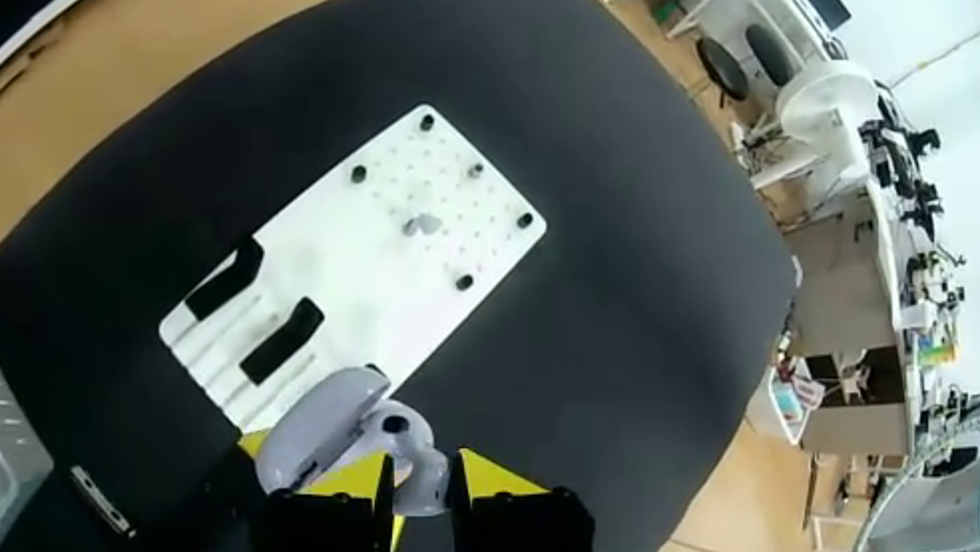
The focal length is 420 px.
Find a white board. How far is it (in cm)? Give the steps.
Position in the image: (391, 295)
Edge pixels: (285, 209), (424, 359)
Size in the image = √((424 − 285)² + (359 − 209)²) = 205 px
Physical size ≈ 15.9 cm
Depth = focal length × physical size ÷ size in the image = 420 × 15.9 ÷ 205 = 32.6 cm
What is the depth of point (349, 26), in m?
0.355
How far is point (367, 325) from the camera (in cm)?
31.0
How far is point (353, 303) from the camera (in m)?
0.310
